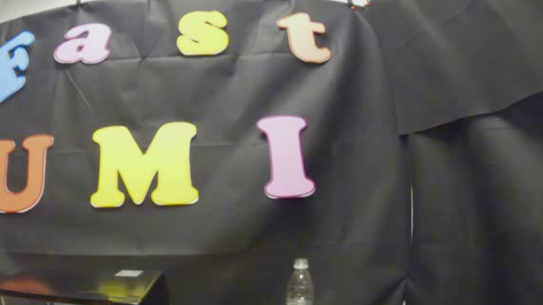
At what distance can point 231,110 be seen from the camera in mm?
1017

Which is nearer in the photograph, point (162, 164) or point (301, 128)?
point (162, 164)

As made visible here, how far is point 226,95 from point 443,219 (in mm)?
851

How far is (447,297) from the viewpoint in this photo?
74.7 cm

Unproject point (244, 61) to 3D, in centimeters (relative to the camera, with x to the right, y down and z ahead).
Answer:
(-8.4, -38.3, 108.0)

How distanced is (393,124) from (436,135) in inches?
8.47

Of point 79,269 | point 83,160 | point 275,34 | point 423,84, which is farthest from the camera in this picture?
point 275,34

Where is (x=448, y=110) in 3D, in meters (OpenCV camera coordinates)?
(0.572, -0.184, 0.852)

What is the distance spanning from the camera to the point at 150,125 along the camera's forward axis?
95.1 cm

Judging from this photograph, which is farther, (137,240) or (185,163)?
(185,163)

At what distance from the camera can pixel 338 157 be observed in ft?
3.44

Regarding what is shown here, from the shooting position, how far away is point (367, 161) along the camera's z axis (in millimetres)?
1053

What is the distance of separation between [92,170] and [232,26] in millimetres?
810

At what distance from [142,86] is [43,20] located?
647 mm

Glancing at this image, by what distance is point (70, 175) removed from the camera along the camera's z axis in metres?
0.83

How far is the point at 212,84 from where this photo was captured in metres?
1.03

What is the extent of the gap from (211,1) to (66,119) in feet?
2.60

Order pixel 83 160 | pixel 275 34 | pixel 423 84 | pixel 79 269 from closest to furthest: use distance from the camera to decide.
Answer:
pixel 79 269
pixel 83 160
pixel 423 84
pixel 275 34

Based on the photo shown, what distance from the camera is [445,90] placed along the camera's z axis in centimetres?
86.4

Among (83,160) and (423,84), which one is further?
(423,84)

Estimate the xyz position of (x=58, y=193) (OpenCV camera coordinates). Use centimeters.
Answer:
(-68.1, 12.2, 80.6)

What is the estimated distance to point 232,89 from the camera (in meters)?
1.04

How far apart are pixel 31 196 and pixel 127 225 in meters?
0.37
